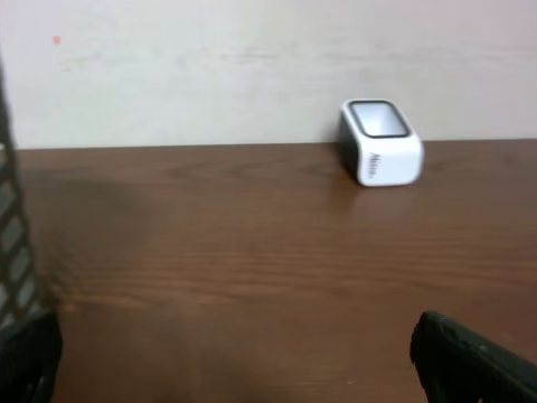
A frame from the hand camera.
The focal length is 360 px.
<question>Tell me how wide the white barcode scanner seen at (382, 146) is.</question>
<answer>That'd be about 10.6 cm.</answer>
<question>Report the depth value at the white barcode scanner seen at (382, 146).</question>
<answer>Approximately 47.3 cm.</answer>
